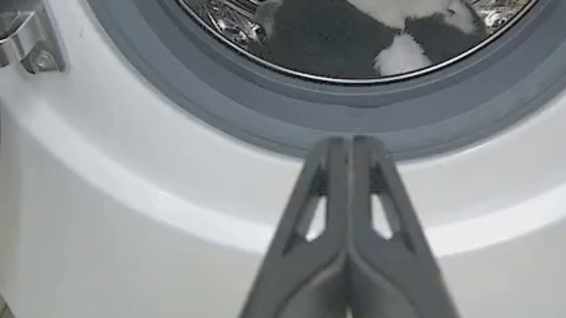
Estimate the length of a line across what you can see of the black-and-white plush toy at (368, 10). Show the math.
Actual size ≈ 20.2 cm
Edge pixels: (258, 17), (467, 5)
Size in pixels = √((467 − 258)² + (17 − 5)²) = 209 px
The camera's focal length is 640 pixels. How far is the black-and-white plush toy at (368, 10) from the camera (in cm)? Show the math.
Depth = focal length × actual size / size in pixels = 640 × 20.2 / 209 = 61.9 cm
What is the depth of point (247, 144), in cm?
44.8
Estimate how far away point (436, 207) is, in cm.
47.3
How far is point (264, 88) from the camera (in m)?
0.48
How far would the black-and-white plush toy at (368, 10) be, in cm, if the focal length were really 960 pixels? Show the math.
Depth = focal length × actual size / size in pixels = 960 × 20.2 / 209 = 92.8 cm
